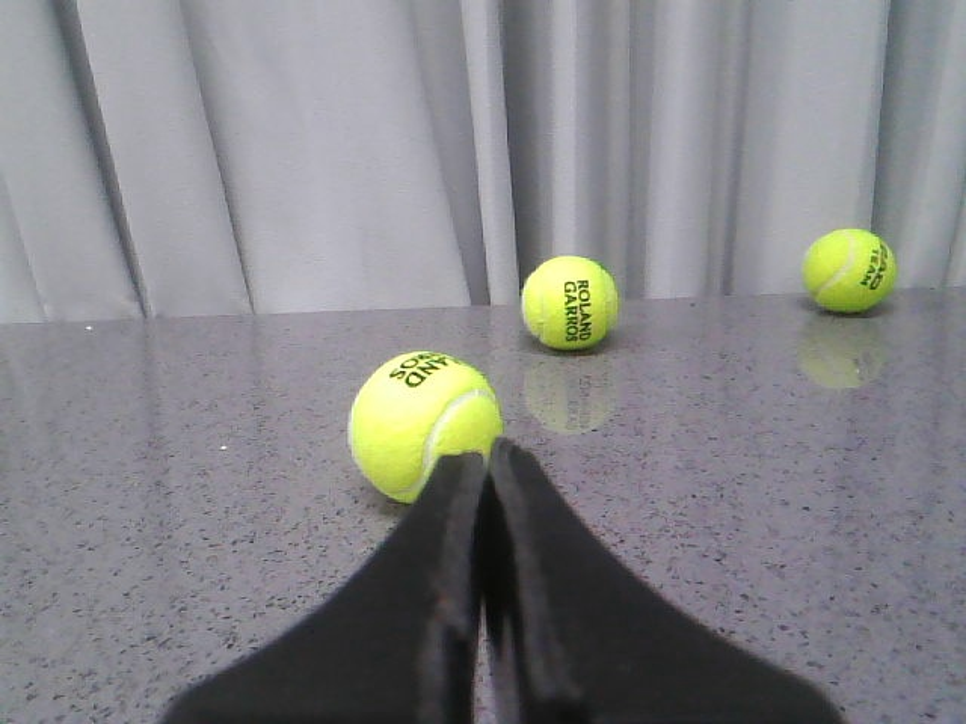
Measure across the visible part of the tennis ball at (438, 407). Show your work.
Real span: about 6.7 cm
Endpoints: (353, 459), (485, 379)
Span in pixels = sqrt((485 - 353)^2 + (459 - 379)^2) = 154 px
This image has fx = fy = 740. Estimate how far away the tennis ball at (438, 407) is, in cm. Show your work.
Depth = focal length * real span / span in pixels = 740 * 6.7 / 154 = 32.2 cm
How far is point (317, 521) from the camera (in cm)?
32.9
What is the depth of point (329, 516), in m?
0.333
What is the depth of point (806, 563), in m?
0.281
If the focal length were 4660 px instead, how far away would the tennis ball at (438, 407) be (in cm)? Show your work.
Depth = focal length * real span / span in pixels = 4660 * 6.7 / 154 = 202.7 cm
